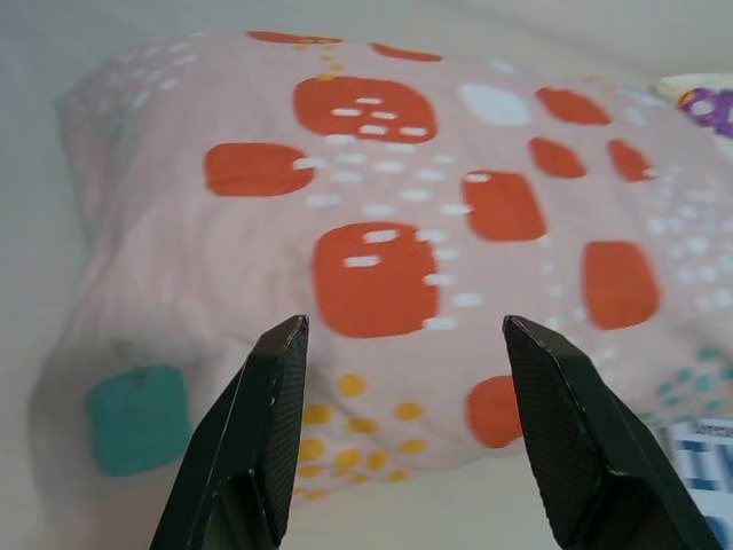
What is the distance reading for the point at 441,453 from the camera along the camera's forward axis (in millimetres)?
282

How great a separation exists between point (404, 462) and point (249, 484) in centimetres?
23.1

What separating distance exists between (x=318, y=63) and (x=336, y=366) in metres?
0.213

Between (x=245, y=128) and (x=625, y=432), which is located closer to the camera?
(x=625, y=432)

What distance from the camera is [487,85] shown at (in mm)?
357

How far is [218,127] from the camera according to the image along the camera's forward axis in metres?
0.281

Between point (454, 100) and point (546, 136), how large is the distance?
73 mm

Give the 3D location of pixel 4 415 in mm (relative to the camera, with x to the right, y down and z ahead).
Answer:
(-260, 105, 330)

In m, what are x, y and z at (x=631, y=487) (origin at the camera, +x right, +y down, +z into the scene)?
(0.037, 0.032, 0.067)

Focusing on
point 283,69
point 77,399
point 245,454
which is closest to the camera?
point 245,454

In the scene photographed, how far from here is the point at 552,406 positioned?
0.281ft

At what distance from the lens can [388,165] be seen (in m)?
0.288

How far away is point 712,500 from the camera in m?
0.385

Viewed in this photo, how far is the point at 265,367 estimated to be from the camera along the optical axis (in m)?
0.087

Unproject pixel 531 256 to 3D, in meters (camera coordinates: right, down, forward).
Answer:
(0.099, -0.007, 0.288)

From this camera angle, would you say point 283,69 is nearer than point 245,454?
No

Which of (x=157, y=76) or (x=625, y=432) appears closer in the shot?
(x=625, y=432)

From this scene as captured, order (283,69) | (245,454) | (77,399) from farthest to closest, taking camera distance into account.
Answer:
(283,69), (77,399), (245,454)

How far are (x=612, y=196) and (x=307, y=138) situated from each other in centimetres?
21.5

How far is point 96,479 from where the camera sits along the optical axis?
0.228 metres

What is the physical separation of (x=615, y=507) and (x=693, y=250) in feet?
1.087

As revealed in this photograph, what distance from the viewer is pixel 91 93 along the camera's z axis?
391 mm

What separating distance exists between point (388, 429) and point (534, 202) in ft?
0.557
